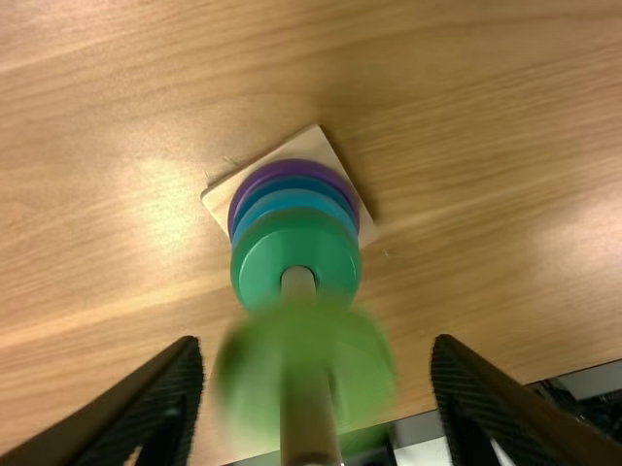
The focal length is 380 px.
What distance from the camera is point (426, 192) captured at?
0.855 feet

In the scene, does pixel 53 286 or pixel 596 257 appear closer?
pixel 53 286

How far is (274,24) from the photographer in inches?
8.44

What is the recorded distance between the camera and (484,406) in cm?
6.1

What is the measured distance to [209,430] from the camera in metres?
0.324

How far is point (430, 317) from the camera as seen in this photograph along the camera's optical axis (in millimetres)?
301

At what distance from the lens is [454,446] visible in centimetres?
7.0

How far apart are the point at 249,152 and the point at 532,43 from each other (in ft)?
0.612

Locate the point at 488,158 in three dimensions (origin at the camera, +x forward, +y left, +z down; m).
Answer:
(0.256, -0.118, -0.049)

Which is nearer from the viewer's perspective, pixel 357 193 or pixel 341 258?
pixel 341 258

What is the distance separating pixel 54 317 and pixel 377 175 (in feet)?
0.821

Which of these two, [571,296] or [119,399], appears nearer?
[119,399]

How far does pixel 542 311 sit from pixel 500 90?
18.4 centimetres

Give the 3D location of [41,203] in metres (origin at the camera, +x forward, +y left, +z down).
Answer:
(0.240, 0.174, -0.018)

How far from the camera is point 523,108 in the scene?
0.245 metres

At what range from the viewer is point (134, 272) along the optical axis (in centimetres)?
26.3

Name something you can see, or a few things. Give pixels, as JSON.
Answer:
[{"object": "peg", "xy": [309, 427]}]

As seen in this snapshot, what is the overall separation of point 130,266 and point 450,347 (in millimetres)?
241
